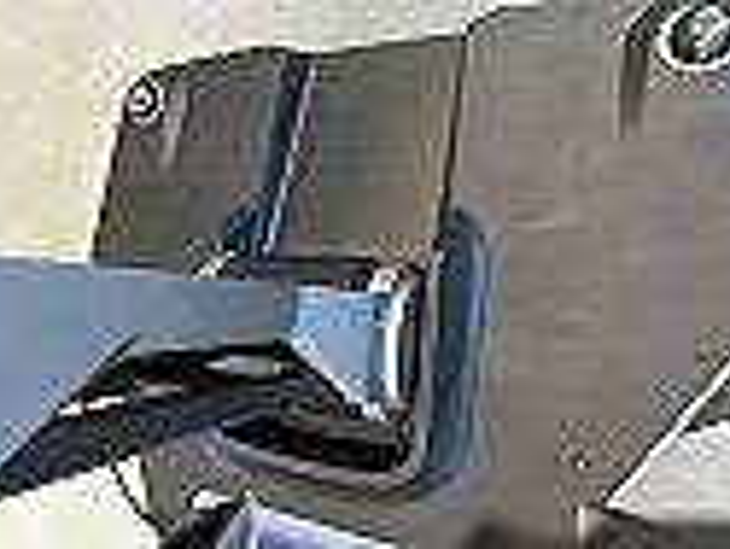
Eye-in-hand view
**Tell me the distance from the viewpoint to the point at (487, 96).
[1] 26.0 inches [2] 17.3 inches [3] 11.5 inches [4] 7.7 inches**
[2]

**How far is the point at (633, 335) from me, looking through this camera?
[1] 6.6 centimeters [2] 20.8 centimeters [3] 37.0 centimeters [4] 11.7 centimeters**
[3]

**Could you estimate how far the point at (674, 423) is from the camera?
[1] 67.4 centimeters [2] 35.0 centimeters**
[2]

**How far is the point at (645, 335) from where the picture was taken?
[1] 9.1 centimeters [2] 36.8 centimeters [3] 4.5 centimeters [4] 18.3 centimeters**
[2]

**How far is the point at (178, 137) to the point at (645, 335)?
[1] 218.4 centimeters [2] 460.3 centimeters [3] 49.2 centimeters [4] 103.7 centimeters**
[3]

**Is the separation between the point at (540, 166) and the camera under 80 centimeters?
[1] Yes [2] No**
[1]

